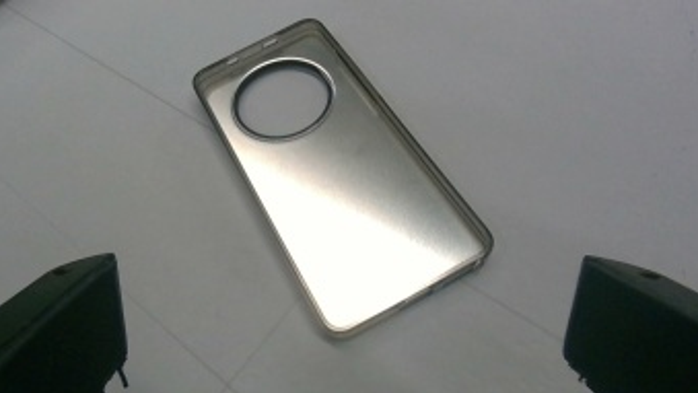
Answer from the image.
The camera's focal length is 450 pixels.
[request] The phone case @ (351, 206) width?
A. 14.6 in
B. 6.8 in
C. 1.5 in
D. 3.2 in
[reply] D
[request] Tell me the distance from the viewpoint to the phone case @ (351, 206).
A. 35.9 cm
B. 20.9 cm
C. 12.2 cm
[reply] B
